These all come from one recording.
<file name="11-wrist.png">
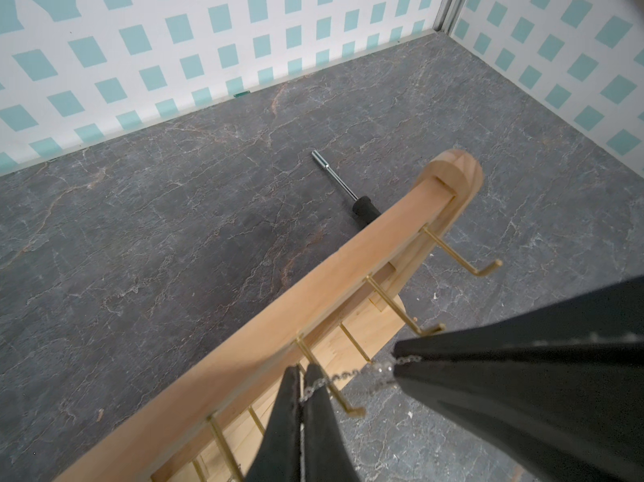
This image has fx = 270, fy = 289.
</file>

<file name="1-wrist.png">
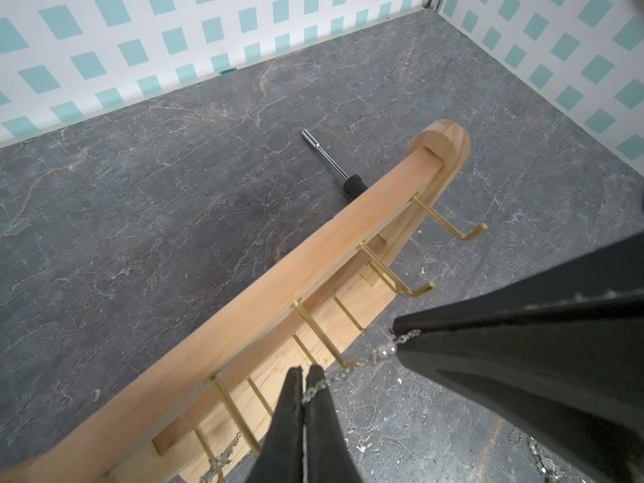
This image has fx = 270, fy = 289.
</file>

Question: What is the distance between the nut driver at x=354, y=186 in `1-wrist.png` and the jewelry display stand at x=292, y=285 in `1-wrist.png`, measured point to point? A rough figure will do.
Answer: ~245 millimetres

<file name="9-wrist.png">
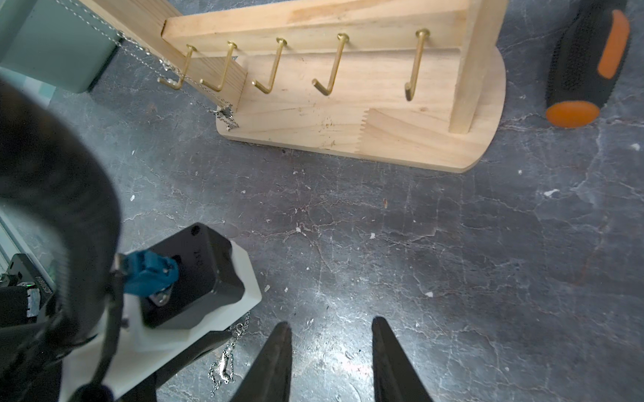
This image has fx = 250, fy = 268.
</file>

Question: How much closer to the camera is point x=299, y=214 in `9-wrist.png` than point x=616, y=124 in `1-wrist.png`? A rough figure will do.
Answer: 249 millimetres

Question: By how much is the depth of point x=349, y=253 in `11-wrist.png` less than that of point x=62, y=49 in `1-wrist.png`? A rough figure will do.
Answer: 195 millimetres

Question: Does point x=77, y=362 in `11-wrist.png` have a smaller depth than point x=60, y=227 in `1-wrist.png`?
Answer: Yes

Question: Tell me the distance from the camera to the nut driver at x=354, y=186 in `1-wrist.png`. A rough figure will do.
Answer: ~337 millimetres

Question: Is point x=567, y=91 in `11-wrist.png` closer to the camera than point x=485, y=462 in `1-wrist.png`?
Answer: No

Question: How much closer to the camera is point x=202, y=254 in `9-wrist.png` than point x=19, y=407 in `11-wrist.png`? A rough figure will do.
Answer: 108 millimetres

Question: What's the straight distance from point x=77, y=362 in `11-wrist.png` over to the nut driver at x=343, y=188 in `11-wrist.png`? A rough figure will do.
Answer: ~339 millimetres

